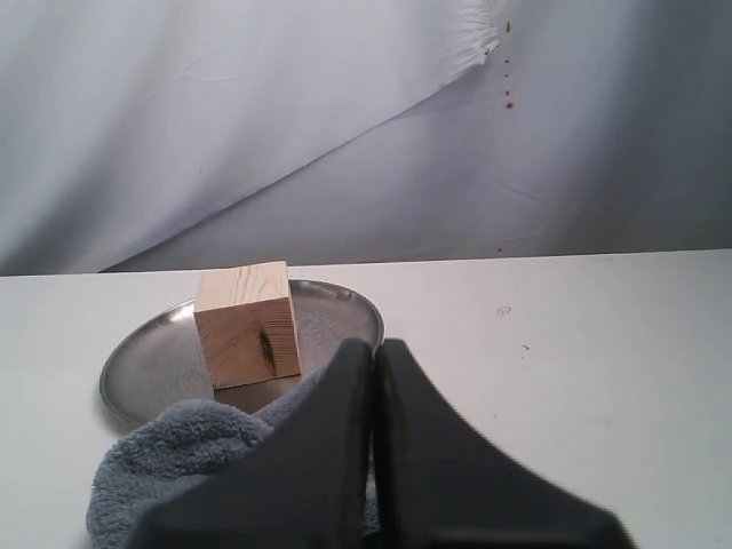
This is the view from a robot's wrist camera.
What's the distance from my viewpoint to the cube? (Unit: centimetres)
48.4
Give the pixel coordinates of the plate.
(143, 360)
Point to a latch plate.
not in view
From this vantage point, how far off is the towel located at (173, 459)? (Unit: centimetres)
28.0
